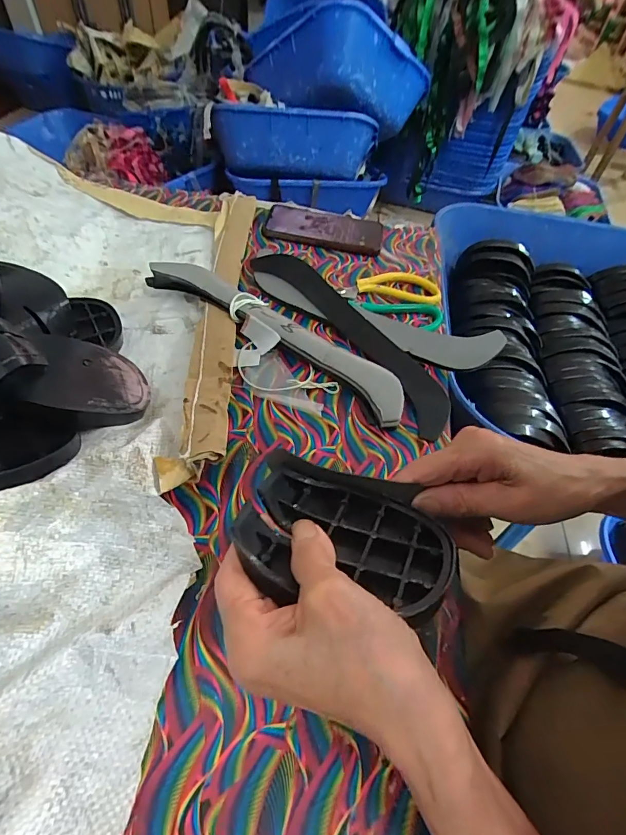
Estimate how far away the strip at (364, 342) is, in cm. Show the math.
Opposite edges: (263, 255), (445, 427)
True size ≈ 27.0 cm
Size in the image = √((445 - 263)² + (427 - 255)²) = 250 px
Focal length ≈ 410 px
Depth = focal length × true size / size in the image = 410 × 27.0 / 250 = 44.3 cm
